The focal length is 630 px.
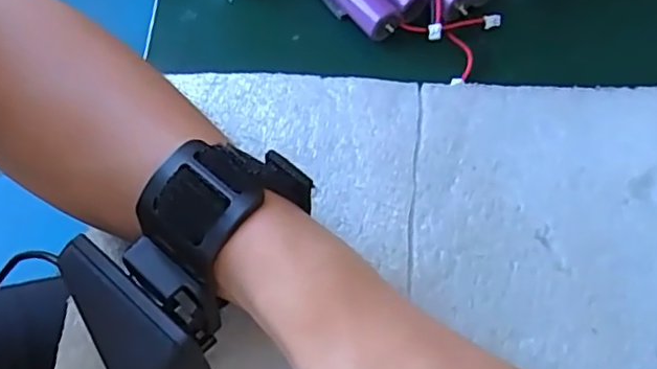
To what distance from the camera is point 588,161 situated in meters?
0.285

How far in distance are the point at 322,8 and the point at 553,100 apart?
0.411 ft

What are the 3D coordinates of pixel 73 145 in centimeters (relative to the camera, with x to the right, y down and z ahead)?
(-9.5, -1.4, 22.8)

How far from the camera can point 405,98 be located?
1.006 ft

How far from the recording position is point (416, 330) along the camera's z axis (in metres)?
0.181

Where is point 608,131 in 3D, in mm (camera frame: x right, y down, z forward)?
(121, -22, 293)

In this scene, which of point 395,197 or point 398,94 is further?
point 398,94

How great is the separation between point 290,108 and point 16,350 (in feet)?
0.943

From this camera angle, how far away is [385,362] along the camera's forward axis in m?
0.171

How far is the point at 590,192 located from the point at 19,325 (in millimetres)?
394

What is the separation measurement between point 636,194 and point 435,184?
83 millimetres

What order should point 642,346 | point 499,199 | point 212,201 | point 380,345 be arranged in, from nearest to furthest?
point 380,345 < point 212,201 < point 642,346 < point 499,199

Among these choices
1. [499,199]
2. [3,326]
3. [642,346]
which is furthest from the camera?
[3,326]

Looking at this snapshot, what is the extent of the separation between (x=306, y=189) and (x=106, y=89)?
8.7cm

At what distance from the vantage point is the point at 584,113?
0.985 ft

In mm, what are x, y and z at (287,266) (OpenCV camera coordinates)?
(-13, 25, 188)

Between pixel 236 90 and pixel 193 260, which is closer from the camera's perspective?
pixel 193 260

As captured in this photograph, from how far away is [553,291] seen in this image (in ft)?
0.860

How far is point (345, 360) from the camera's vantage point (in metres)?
0.171

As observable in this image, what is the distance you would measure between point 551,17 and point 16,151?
31.4 centimetres

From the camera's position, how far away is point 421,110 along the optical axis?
301 mm

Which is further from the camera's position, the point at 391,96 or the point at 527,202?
the point at 391,96

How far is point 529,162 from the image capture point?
287mm
